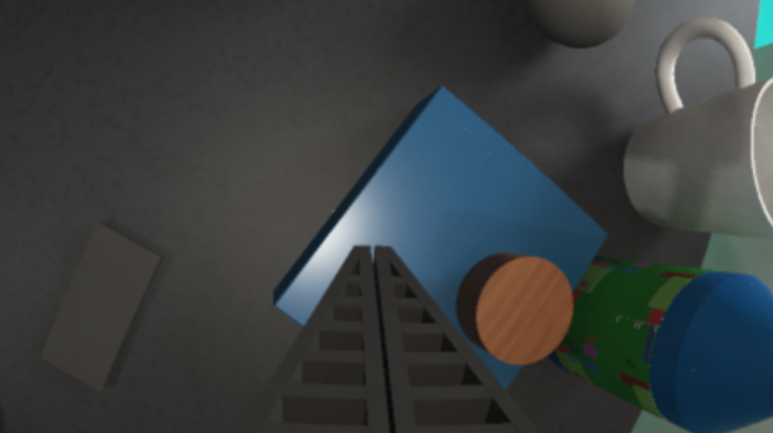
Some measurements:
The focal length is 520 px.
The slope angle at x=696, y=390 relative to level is 58 deg.
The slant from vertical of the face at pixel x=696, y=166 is 3 deg.
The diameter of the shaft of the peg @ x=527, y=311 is 4.0 cm.
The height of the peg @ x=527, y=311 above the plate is 2.2 cm.
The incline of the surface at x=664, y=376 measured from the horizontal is 90 deg.
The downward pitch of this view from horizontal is 78 deg.
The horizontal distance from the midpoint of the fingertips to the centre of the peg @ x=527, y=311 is 6.6 cm.
